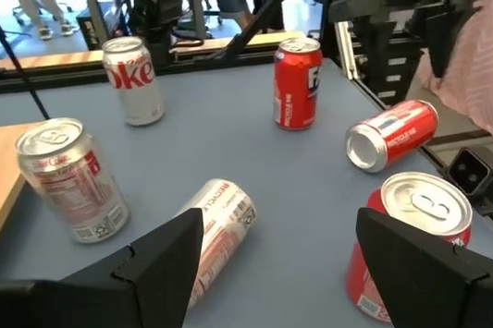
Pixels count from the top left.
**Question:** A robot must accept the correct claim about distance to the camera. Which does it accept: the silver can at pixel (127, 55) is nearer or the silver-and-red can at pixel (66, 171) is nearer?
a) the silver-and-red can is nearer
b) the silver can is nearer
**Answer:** a) the silver-and-red can is nearer

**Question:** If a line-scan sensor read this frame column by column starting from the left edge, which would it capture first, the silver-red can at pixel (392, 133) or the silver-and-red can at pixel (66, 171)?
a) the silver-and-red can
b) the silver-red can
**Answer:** a) the silver-and-red can

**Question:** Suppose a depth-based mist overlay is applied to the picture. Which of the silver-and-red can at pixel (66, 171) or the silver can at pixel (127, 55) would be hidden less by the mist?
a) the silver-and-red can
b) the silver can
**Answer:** a) the silver-and-red can

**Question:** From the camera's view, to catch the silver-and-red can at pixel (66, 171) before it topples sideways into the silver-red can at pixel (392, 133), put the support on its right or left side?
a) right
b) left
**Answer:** a) right

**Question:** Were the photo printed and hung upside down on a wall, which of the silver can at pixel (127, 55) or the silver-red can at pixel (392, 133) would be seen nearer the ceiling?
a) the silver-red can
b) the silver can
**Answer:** a) the silver-red can

